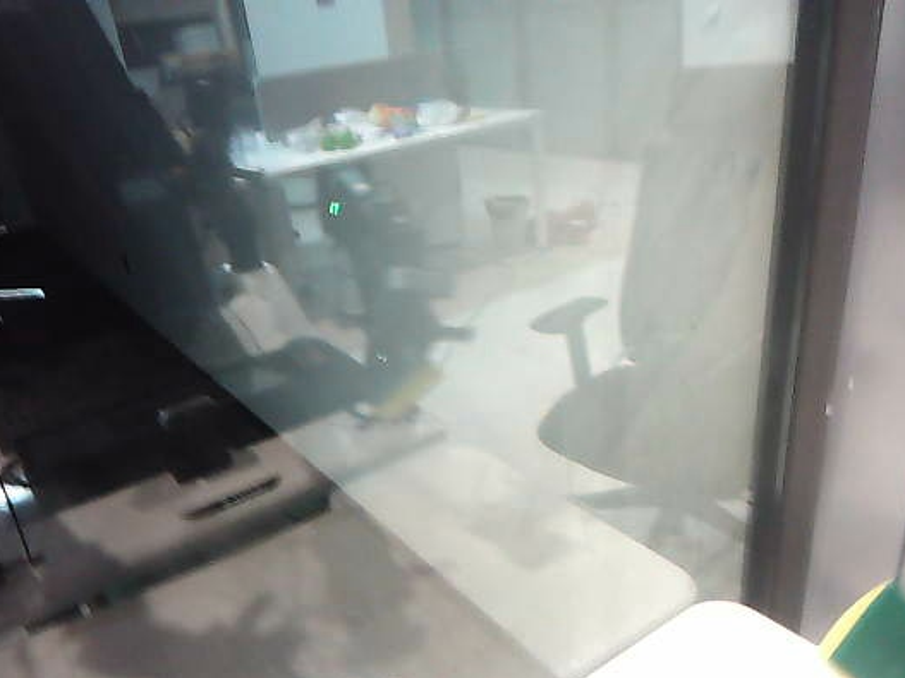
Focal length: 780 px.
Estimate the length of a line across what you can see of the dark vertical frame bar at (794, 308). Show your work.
Actual size ≈ 7.4 cm
Edge pixels: (769, 305), (842, 314)
Size in the image = √((842 − 769)² + (314 − 305)²) = 74 px
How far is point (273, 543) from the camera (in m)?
1.040
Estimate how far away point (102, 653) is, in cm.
88.9
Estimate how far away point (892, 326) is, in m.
0.814
